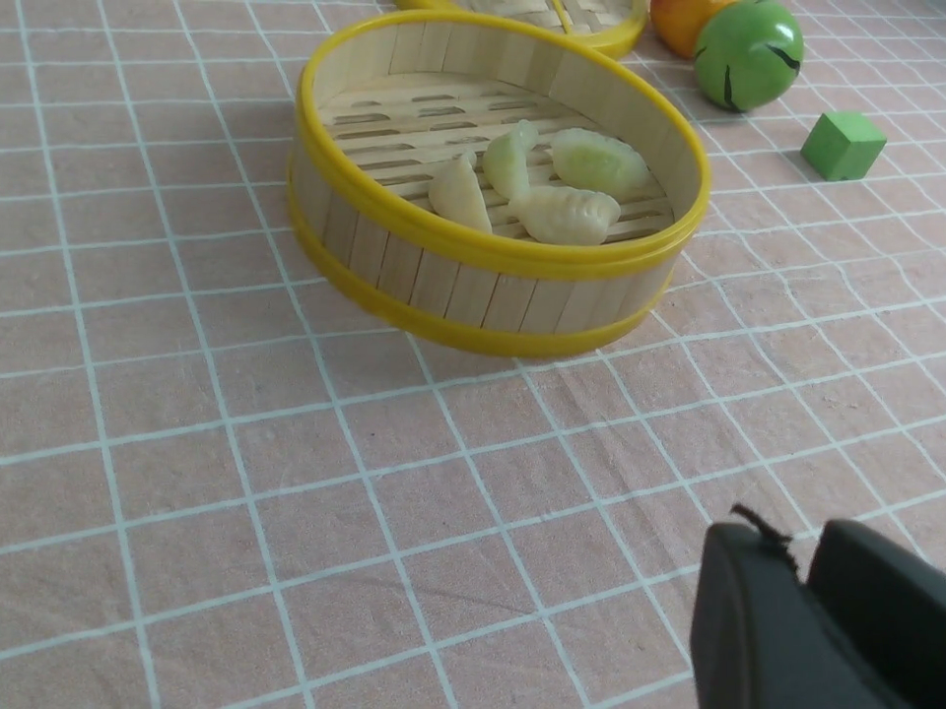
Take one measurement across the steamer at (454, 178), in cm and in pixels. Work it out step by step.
Physical size ≈ 20.1 cm
Edges: (291, 146), (698, 227)
Apparent size = sqrt((698 - 291)^2 + (227 - 146)^2) = 415 px
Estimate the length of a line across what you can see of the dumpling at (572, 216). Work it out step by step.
Physical size ≈ 5.3 cm
Edges: (513, 213), (616, 219)
Apparent size = sqrt((616 - 513)^2 + (219 - 213)^2) = 103 px
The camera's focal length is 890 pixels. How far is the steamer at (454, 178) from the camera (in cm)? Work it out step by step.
Depth = focal length * physical size / apparent size = 890 * 20.1 / 415 = 43.1 cm
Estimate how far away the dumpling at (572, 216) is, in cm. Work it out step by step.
Depth = focal length * physical size / apparent size = 890 * 5.3 / 103 = 45.8 cm
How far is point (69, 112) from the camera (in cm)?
49.1
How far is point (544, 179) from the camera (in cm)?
50.0
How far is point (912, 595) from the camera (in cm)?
9.6
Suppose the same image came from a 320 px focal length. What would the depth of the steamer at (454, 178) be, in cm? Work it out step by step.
Depth = focal length * physical size / apparent size = 320 * 20.1 / 415 = 15.5 cm
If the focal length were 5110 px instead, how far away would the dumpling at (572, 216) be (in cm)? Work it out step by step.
Depth = focal length * physical size / apparent size = 5110 * 5.3 / 103 = 262.9 cm
